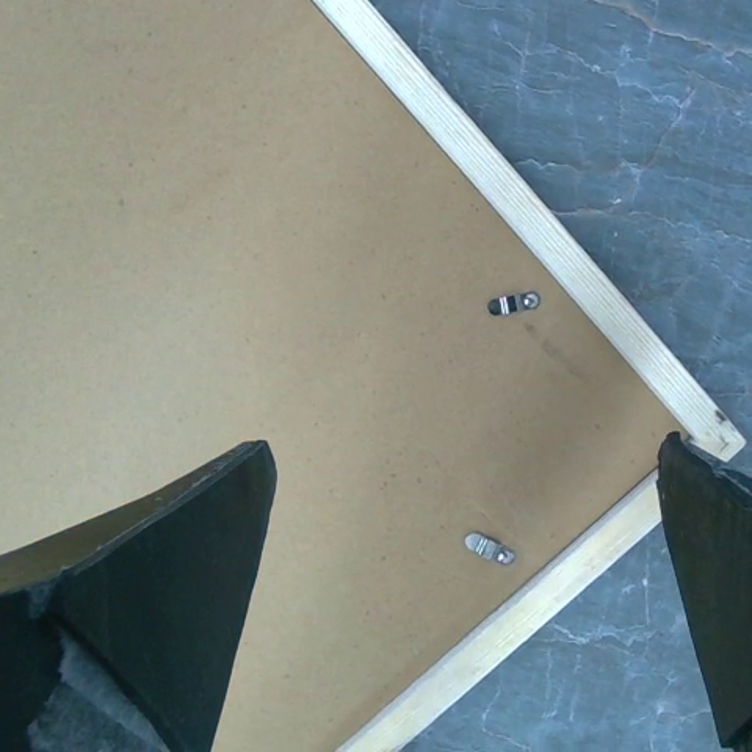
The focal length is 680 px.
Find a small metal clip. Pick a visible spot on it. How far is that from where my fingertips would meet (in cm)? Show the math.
Where the fingertips would meet: pixel (464, 454), depth: about 15.0 cm
Small metal clip: pixel (481, 544), depth: about 29.0 cm
Ahead = object depth - fingertip depth = 29.0 - 15.0 = 14.0 cm
Right of the fingertips: about 0.6 cm
Down from the fingertips: about 5.4 cm
Straight-line distance = sqrt(ahead^2 + right^2 + down^2) = sqrt(14.0^2 + 0.6^2 + 5.4^2) = 15.0 cm
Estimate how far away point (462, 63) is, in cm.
29.5
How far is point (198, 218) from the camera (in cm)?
28.4
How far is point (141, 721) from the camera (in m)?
0.089
